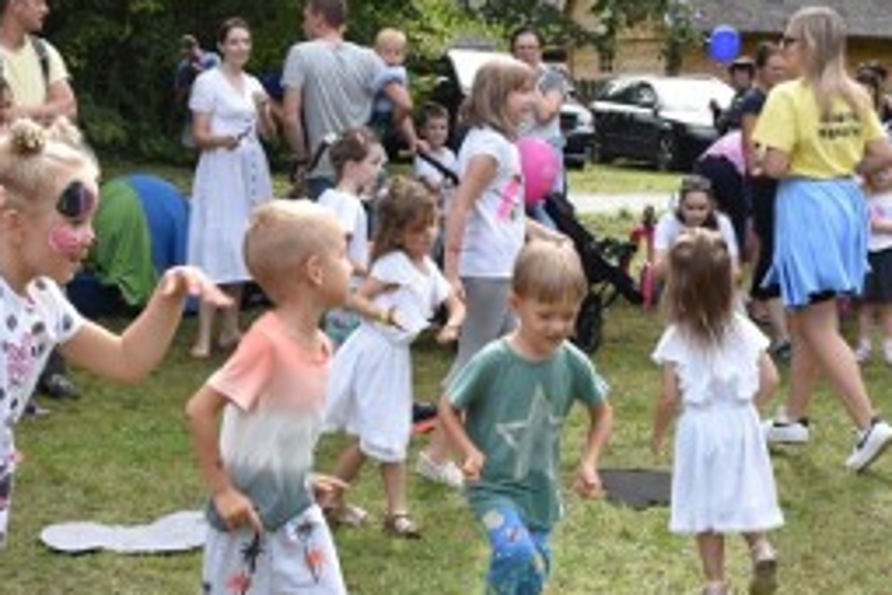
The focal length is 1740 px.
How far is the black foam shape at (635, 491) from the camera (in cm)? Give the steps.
Edges: (603, 488), (671, 488)
Actual size ≈ 30.8 cm
Size in pixels = 671 − 603 = 68 px
Distance = focal length × actual size / size in pixels = 1740 × 30.8 / 68 = 788.1 cm
